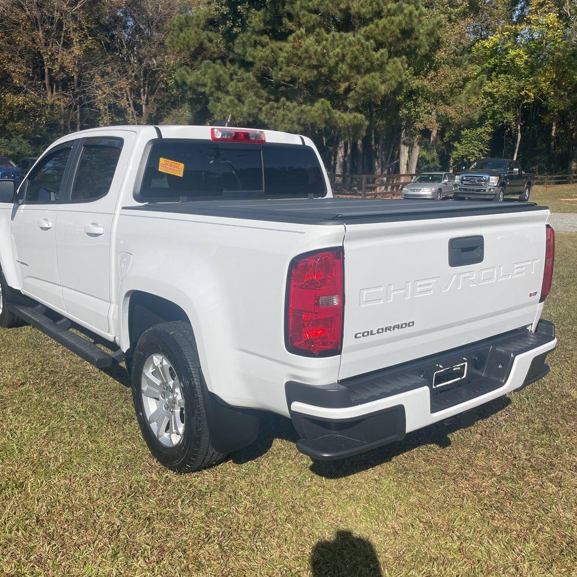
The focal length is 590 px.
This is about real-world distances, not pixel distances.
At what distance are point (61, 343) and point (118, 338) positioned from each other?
84cm

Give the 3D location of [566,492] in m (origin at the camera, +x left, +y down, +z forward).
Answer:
(-1.58, 1.16, 3.36)

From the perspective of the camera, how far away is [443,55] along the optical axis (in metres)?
29.4

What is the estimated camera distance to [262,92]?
25281 mm

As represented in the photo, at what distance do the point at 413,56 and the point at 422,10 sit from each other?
1.98 meters

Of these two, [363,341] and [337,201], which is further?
[337,201]

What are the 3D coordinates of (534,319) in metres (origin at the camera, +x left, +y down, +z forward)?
(-1.56, 0.20, 3.75)

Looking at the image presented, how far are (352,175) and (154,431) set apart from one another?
2620 centimetres

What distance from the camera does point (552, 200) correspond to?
3064 cm

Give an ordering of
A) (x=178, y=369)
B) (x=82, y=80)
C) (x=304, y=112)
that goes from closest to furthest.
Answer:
(x=178, y=369)
(x=304, y=112)
(x=82, y=80)

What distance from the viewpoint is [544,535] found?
2.99 m

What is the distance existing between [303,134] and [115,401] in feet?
83.6

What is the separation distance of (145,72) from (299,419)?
37.2 metres

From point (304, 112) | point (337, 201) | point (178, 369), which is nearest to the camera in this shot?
point (178, 369)

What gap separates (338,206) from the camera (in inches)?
148

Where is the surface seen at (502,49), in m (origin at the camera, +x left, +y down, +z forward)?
(-14.73, -16.44, 40.75)

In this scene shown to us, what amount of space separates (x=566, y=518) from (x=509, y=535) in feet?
1.25

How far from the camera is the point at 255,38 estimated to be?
2488cm

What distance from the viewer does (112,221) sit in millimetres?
3846

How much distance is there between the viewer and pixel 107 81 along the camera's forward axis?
2839 cm

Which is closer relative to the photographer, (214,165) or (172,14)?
(214,165)

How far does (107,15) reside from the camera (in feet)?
100

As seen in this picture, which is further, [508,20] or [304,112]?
[508,20]
